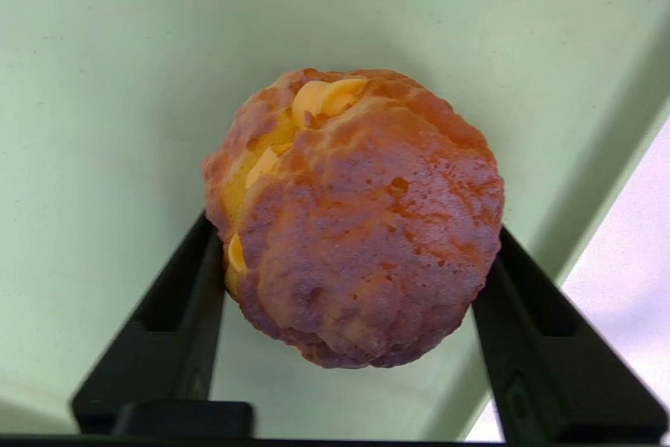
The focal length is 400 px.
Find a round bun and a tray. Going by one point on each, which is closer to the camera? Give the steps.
Round bun: at (355, 199), depth ≈ 7.4 cm
Tray: at (76, 95), depth ≈ 12.9 cm
Comparison: 7.4 < 12.9
Answer: round bun
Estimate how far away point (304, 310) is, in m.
0.080
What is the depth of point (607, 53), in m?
0.113
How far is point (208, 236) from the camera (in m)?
0.102
